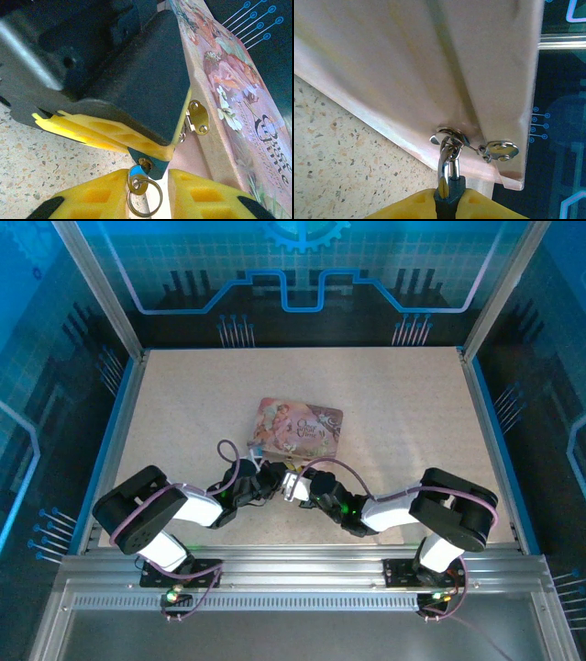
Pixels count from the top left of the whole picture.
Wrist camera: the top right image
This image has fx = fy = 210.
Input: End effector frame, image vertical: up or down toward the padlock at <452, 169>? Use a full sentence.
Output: In image space, the end effector points at the padlock at <452, 169> after moving up.
